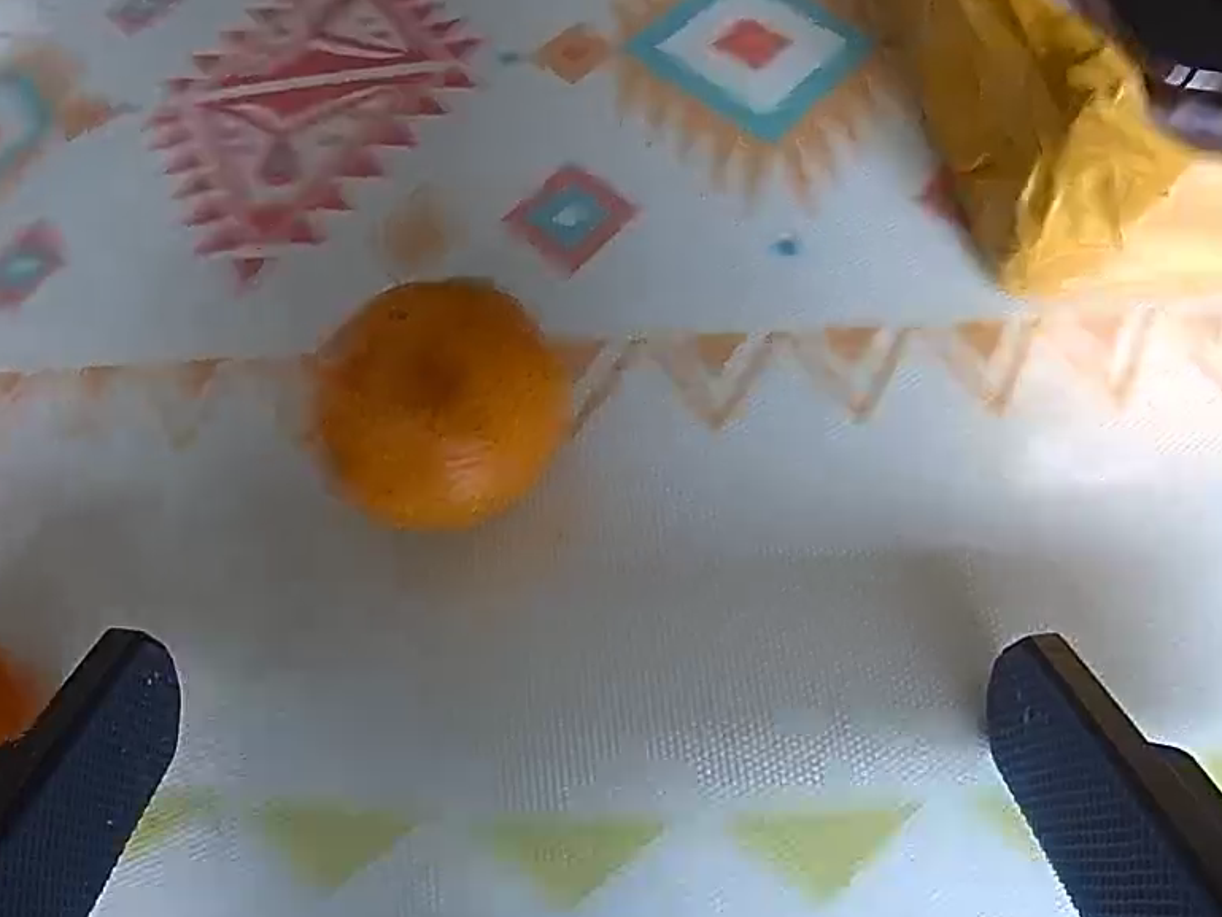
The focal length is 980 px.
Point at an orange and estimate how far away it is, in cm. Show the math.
Pixel: (440, 396)
Opposite edges: (334, 476), (541, 335)
Size in pixels = √((541 - 334)² + (476 - 335)²) = 250 px
Real size ≈ 3.0 cm
Depth = focal length × real size / size in pixels = 980 × 3.0 / 250 = 11.8 cm
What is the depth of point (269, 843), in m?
0.111
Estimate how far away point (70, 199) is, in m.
0.184
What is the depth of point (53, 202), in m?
0.184
